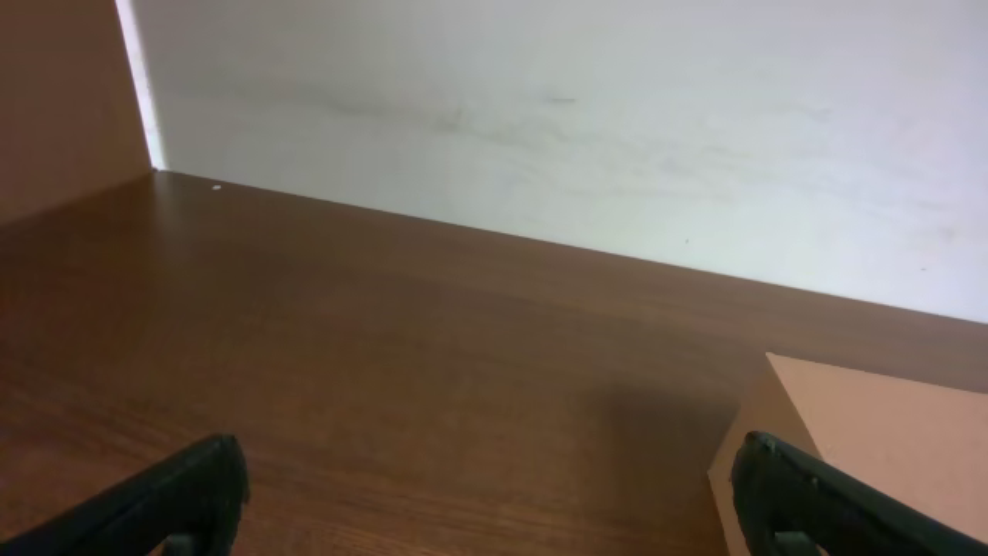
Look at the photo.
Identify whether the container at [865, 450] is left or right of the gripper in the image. Right
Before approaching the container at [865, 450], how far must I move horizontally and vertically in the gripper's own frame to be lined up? Right by 17.1 centimeters, down by 10.0 centimeters
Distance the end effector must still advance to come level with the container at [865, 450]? Around 10.1 centimeters
